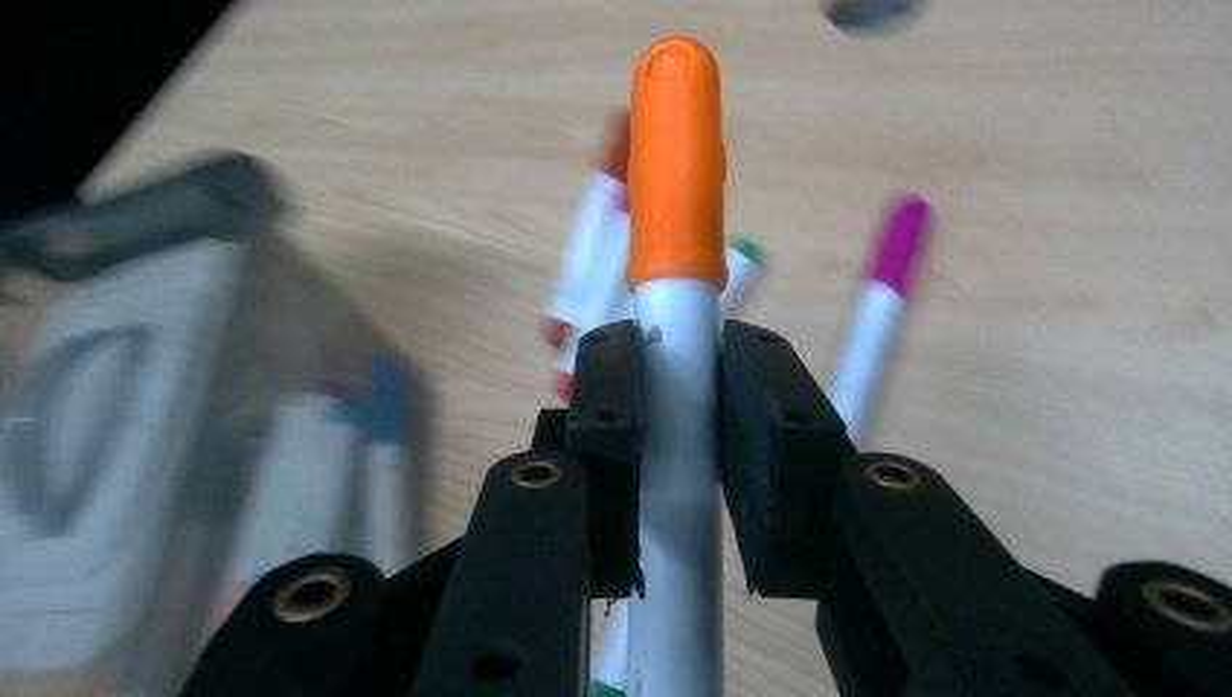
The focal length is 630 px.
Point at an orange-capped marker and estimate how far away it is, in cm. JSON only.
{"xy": [675, 161], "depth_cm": 10.4}
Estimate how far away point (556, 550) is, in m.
0.06
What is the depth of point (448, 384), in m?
0.30
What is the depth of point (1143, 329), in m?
0.22
